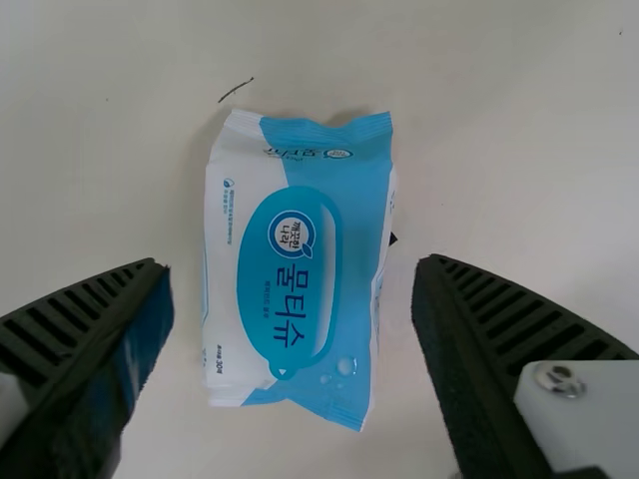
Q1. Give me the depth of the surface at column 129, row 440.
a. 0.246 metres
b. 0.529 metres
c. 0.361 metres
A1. a.

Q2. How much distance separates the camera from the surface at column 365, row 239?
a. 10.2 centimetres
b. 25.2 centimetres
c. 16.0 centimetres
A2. c.

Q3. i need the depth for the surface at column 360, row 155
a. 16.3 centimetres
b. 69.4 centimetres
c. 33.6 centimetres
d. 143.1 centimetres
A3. a.

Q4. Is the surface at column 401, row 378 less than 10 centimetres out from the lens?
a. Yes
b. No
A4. b.

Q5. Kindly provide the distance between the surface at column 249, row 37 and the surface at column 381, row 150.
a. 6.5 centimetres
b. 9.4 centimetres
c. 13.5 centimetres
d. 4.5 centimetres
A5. b.

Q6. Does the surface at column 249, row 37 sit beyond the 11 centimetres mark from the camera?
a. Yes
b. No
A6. a.

